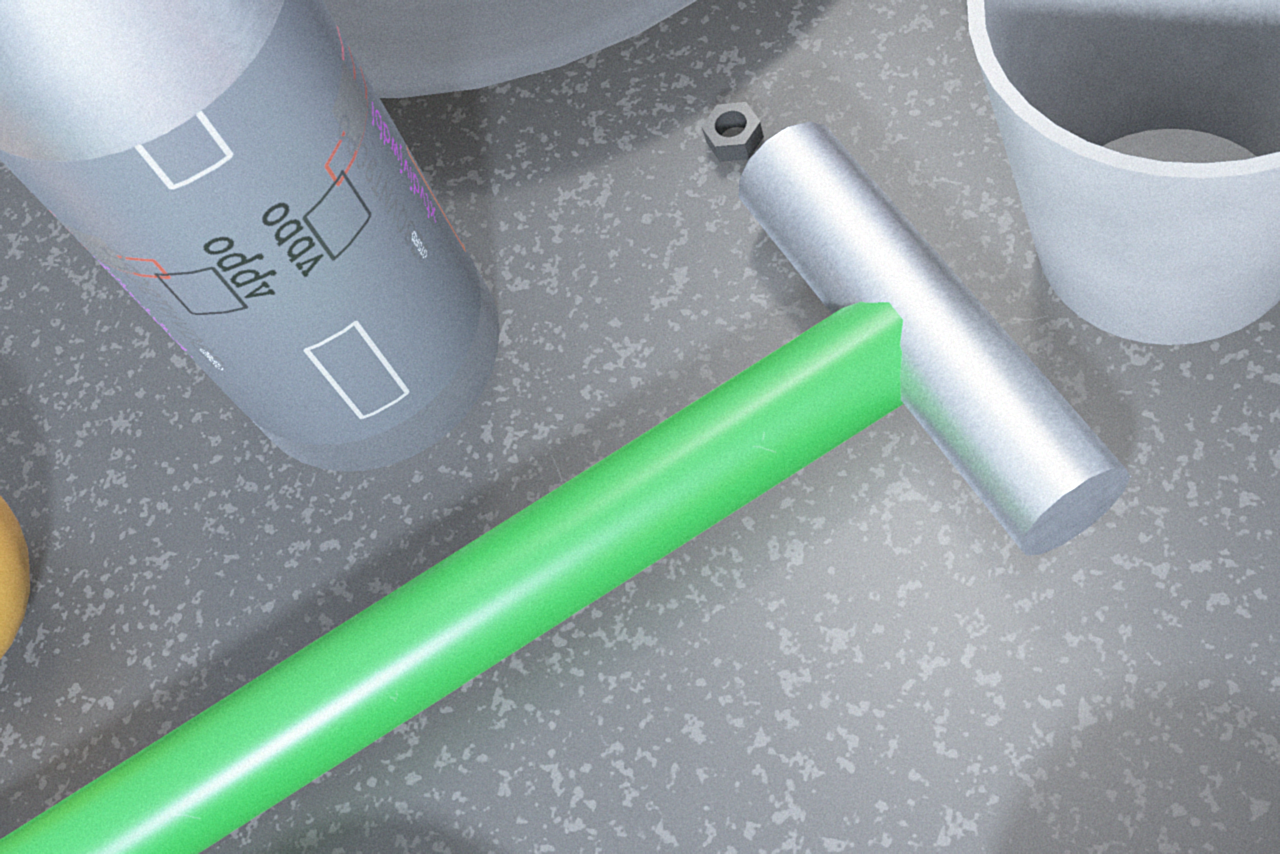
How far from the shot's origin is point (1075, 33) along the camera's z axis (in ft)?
1.115

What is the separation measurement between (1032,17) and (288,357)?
170 millimetres

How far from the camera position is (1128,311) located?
0.336 meters

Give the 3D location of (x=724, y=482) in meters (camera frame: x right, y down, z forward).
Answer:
(0.018, 0.012, 0.334)

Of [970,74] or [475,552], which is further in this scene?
[970,74]

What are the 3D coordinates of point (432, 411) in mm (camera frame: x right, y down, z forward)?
(-48, -4, 369)

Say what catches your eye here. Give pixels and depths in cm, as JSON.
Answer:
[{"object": "hammer", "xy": [639, 510], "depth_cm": 33.2}]

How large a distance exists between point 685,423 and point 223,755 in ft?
0.388

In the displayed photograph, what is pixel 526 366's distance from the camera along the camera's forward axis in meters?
0.382

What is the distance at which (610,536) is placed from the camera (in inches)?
13.04

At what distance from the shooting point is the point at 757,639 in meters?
0.338

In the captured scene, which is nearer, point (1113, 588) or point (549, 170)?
point (1113, 588)

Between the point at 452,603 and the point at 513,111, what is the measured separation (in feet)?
0.493

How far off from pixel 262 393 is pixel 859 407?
13.0 cm

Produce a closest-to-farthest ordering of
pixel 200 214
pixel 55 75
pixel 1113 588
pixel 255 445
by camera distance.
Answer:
pixel 55 75 → pixel 200 214 → pixel 1113 588 → pixel 255 445

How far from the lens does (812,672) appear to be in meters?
0.332

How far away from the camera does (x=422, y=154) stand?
0.420 m

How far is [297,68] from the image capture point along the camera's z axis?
28.3cm
